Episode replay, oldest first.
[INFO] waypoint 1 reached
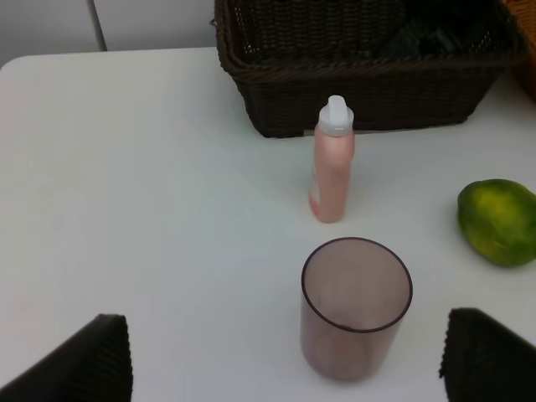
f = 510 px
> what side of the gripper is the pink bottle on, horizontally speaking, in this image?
Right.
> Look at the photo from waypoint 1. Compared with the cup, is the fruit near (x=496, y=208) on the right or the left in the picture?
Right.
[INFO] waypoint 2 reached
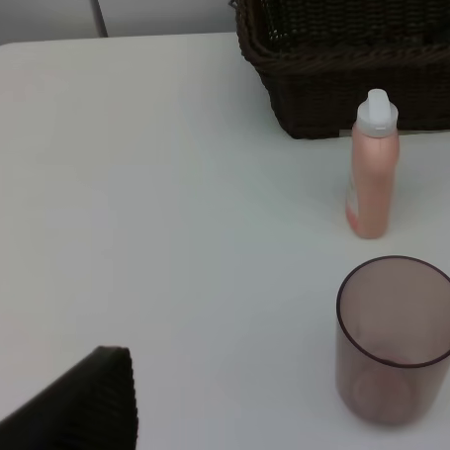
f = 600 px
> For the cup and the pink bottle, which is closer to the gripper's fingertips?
The cup.
